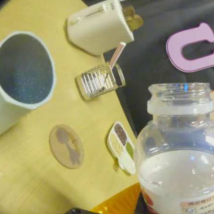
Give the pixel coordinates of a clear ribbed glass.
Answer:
(101, 81)

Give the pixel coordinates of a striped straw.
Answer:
(117, 54)

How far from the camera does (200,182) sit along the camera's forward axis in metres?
0.06

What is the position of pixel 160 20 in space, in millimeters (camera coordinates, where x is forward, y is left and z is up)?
(709, -217, 547)

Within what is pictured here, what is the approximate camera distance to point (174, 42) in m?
0.69

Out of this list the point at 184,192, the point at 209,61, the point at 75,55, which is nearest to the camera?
the point at 184,192

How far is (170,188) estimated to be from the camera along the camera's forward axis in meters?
0.07

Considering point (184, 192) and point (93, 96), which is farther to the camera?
point (93, 96)

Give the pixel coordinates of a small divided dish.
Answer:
[122,146]

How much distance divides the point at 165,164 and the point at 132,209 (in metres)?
0.05

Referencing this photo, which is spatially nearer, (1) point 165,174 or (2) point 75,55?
(1) point 165,174

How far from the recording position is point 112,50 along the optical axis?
2.583ft

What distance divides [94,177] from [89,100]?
0.22 m

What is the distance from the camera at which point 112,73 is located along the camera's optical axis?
0.36 metres

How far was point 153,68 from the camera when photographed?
2.388ft

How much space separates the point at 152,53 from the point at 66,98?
57.5 cm

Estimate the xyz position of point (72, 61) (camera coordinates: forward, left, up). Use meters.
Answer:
(0.407, 0.109, 0.135)

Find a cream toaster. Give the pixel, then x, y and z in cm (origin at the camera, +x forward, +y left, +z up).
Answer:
[101, 26], at (37.6, 4.7, 24.0)

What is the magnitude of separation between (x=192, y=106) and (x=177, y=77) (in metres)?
0.70

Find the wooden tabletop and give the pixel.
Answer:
(18, 185)

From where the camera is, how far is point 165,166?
0.252 ft

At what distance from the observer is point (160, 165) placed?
7.9 centimetres
